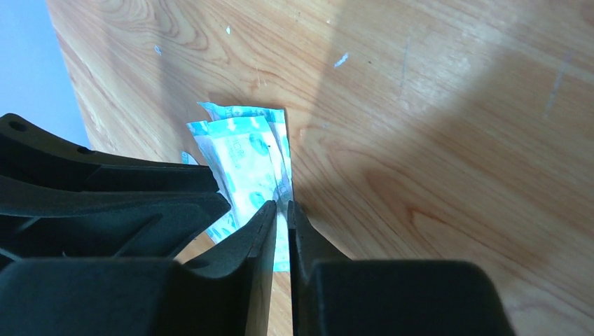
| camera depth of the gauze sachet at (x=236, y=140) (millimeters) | 152 |
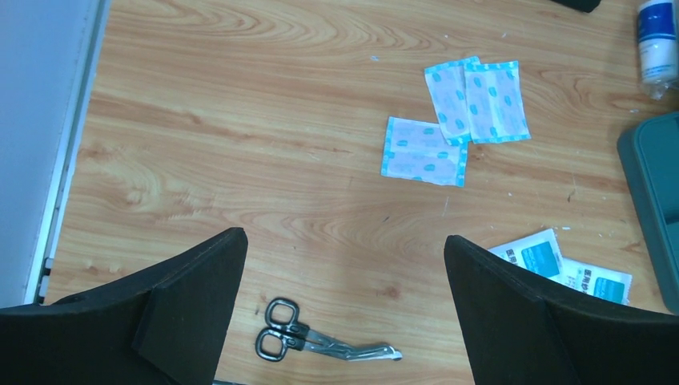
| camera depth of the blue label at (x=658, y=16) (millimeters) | 356 |
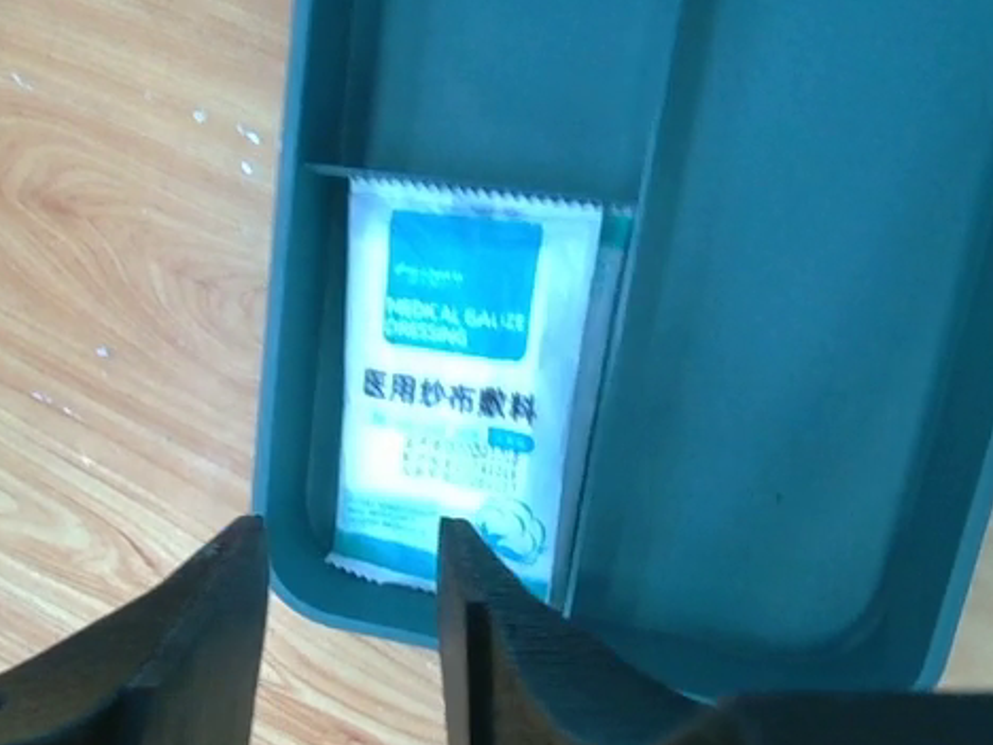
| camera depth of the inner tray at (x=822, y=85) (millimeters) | 196 |
